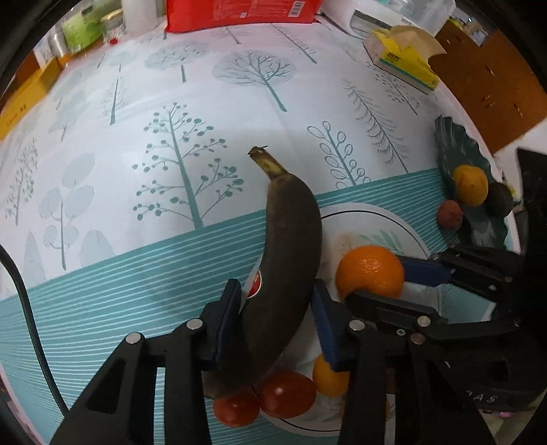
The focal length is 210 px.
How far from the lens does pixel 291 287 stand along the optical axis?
0.105 metres

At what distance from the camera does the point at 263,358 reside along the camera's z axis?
0.298 feet

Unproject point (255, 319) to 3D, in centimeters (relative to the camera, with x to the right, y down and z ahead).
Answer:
(-0.8, 4.3, 9.6)

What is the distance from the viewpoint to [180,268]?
0.412 ft

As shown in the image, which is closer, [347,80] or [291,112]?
[291,112]

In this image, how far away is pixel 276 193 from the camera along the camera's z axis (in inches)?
4.82

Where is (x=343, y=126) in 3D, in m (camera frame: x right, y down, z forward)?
(0.070, -0.104, 0.180)

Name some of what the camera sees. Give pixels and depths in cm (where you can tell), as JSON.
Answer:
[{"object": "dark green leaf dish", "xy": [454, 154]}, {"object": "tissue pack", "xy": [404, 59]}, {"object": "yellow fruit", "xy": [470, 185]}, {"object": "dark fruit", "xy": [499, 203]}, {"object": "reddish lychee", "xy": [449, 213], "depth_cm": 15.7}, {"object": "white plate", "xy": [376, 219], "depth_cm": 16.1}]

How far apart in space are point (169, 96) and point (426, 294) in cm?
31.3

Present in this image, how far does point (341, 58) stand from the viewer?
8.82 inches

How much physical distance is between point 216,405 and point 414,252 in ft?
0.654

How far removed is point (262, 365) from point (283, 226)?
74mm

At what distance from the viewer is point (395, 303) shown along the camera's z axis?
3.52 inches

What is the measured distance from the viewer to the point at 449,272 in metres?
0.098

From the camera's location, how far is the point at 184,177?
14.0 centimetres

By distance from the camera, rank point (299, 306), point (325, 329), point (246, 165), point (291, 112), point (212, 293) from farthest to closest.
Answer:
point (291, 112), point (246, 165), point (212, 293), point (299, 306), point (325, 329)

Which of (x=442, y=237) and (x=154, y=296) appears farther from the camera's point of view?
(x=442, y=237)
